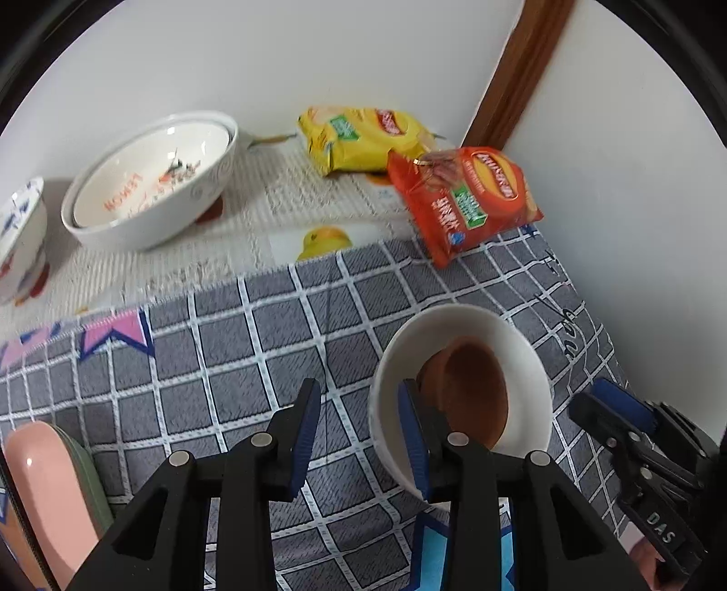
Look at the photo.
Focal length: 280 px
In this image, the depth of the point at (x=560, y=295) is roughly 26 centimetres.
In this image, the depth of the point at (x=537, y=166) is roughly 37 centimetres.
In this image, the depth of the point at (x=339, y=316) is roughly 21 centimetres.
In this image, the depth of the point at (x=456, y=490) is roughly 6 centimetres.
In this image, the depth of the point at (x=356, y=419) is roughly 18 centimetres.
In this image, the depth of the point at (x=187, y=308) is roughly 18 centimetres.
